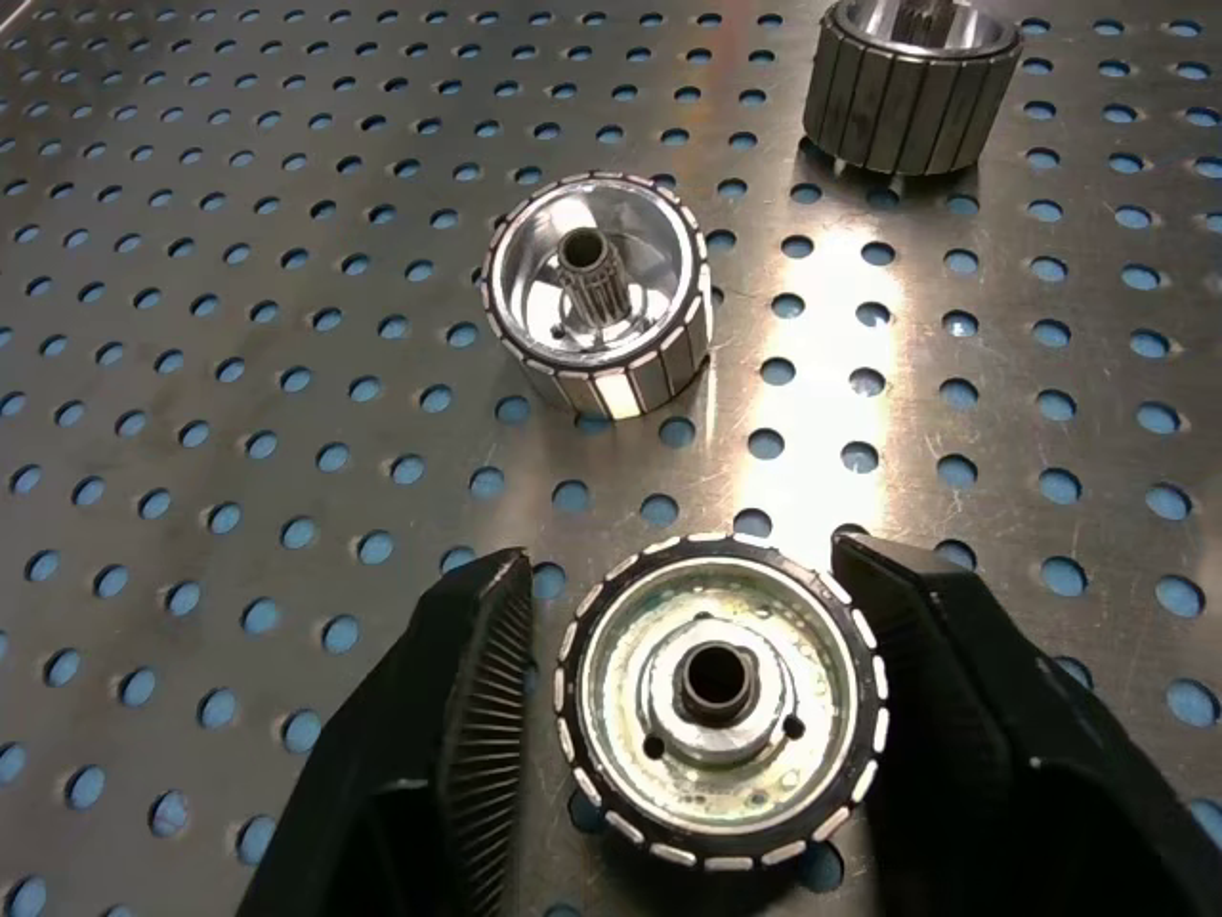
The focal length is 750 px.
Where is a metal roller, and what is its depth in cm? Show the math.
Location: (909, 77)
Edges: (815, 66), (998, 103)
Size in pixels = sqrt((998 - 815)^2 + (103 - 66)^2) = 187 px
Actual size: about 3.5 cm
Depth = focal length * actual size / size in pixels = 750 * 3.5 / 187 = 14.0 cm
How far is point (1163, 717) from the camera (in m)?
0.098
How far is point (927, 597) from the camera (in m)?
0.087
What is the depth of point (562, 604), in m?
0.114
